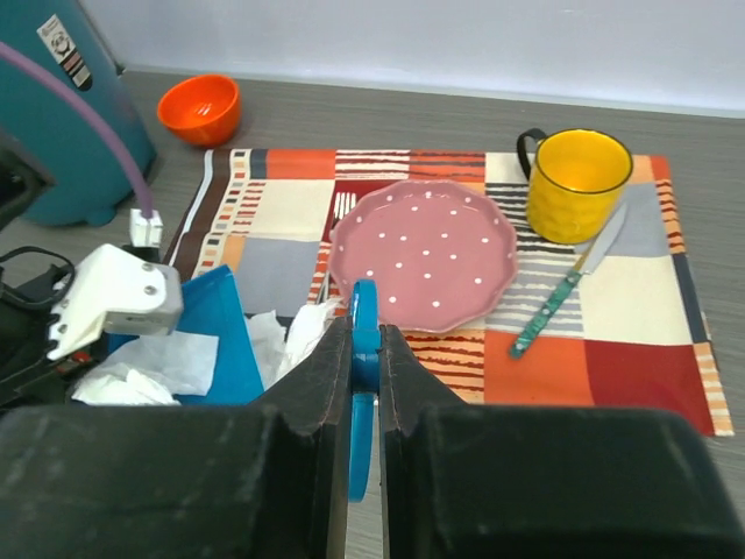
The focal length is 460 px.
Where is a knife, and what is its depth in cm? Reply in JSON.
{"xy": [603, 241], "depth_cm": 47.3}
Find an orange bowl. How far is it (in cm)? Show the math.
Pixel: (200, 110)
Edge pixels: (157, 110), (240, 110)
Apparent size = 240 - 157 = 83 px
True size ≈ 11.2 cm
Distance = focal length * true size / apparent size = 460 * 11.2 / 83 = 62.1 cm
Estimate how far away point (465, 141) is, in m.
0.582
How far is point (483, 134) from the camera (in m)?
0.585
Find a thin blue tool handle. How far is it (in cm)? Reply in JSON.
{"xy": [539, 320], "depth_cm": 43.1}
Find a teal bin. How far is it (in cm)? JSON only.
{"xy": [50, 32], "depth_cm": 43.0}
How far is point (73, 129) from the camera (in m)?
0.484
